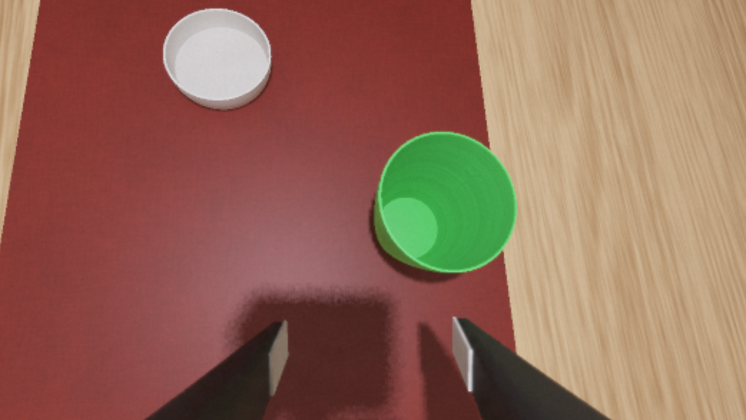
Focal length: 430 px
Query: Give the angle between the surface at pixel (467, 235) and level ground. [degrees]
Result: 80°
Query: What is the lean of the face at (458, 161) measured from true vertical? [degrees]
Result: 7°
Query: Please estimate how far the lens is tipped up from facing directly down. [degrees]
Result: 15°
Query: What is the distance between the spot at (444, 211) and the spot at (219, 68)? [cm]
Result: 20.0 centimeters
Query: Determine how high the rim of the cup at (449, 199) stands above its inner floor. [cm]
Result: 9.2 centimeters
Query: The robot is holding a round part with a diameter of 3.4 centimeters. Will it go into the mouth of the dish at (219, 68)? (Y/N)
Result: Y
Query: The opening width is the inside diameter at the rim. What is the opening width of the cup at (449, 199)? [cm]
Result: 7.6 centimeters
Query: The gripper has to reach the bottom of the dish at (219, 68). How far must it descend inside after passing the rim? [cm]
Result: 1.8 centimeters
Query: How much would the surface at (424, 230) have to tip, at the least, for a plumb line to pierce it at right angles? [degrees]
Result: 0°
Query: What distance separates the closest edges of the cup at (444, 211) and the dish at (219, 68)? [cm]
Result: 11.9 centimeters
